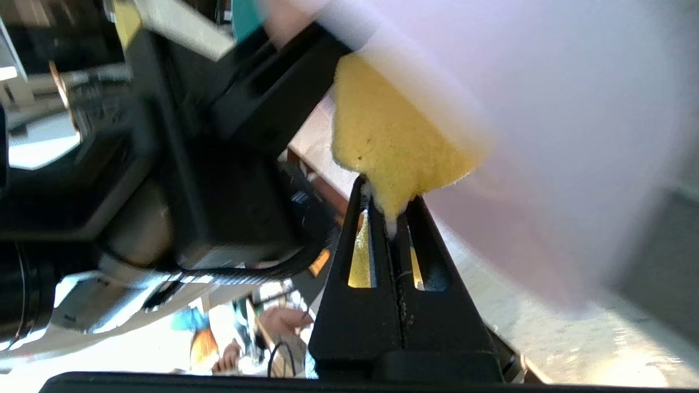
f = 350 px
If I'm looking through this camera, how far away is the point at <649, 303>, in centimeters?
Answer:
approximately 24.6 centimeters
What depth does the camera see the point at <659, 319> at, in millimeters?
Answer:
approximately 235 millimeters
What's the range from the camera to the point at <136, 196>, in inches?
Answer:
approximately 5.3 inches
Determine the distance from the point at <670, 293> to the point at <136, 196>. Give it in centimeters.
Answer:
approximately 34.0 centimeters
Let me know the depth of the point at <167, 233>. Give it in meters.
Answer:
approximately 0.140 meters
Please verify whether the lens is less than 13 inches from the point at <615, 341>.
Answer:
yes
